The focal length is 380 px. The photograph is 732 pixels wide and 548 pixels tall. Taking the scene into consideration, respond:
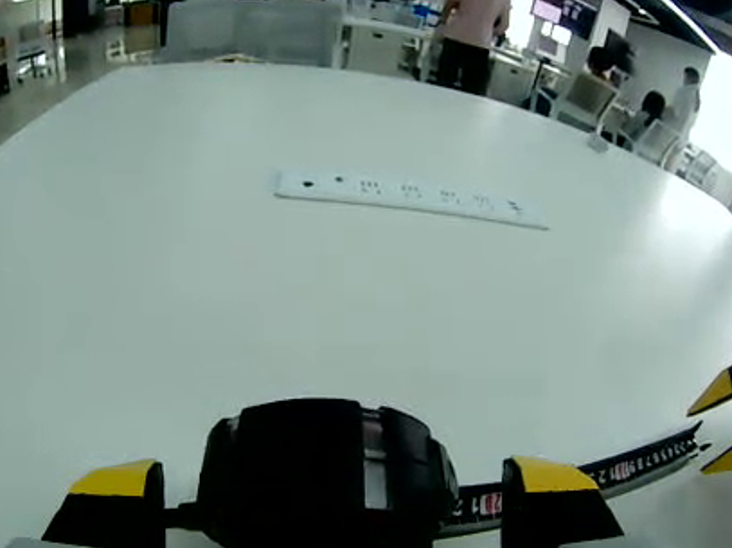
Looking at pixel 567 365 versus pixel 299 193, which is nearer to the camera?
pixel 567 365

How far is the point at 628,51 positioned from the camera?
10.567ft

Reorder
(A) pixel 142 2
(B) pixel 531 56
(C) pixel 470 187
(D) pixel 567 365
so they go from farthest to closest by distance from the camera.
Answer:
1. (A) pixel 142 2
2. (B) pixel 531 56
3. (C) pixel 470 187
4. (D) pixel 567 365

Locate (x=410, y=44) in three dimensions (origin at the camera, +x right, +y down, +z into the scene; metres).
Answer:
(0.400, -1.952, 2.803)

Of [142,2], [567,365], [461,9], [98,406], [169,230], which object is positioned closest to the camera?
[98,406]

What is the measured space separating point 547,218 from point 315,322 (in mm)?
325

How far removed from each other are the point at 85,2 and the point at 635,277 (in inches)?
273.60

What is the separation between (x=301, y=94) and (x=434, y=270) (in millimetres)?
452

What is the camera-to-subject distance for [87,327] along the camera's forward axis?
7.49 inches

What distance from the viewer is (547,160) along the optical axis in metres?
0.60

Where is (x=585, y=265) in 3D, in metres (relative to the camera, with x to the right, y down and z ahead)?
(0.234, -0.010, 0.359)

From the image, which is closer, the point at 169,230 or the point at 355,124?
the point at 169,230

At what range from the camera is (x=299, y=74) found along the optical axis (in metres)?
0.71

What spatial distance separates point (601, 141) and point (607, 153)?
39 millimetres

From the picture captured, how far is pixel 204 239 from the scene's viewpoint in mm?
272

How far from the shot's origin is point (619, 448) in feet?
0.65

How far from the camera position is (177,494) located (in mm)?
139

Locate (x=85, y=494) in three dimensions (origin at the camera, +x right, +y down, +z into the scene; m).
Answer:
(-0.068, 0.054, 0.062)

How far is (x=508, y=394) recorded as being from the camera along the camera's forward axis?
220 mm

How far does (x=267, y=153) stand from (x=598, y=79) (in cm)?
305.7

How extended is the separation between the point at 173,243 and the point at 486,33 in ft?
9.71

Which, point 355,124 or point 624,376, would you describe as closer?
point 624,376

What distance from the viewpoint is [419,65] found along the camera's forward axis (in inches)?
114.76
